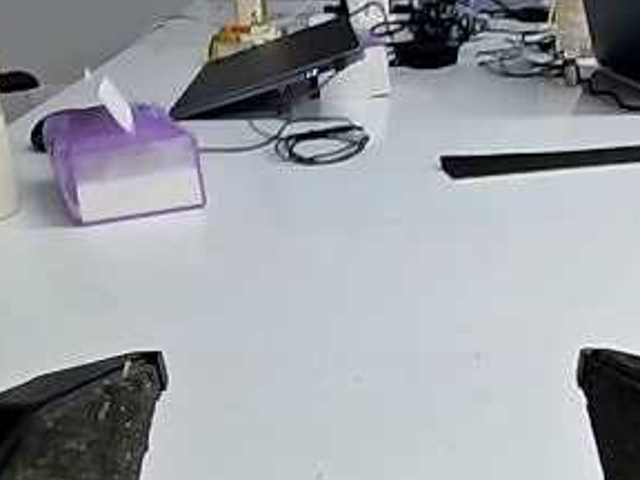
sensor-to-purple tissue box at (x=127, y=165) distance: 51.9 centimeters
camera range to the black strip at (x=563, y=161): 64.8 centimeters
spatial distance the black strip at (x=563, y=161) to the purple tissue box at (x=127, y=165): 39.7 centimeters
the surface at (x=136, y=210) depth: 53.1 centimeters
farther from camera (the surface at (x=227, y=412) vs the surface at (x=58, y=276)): the surface at (x=58, y=276)
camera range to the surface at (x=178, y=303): 40.8 centimeters
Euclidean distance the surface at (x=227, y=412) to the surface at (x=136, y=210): 26.2 centimeters
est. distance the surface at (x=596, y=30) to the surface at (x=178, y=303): 87.2 centimeters
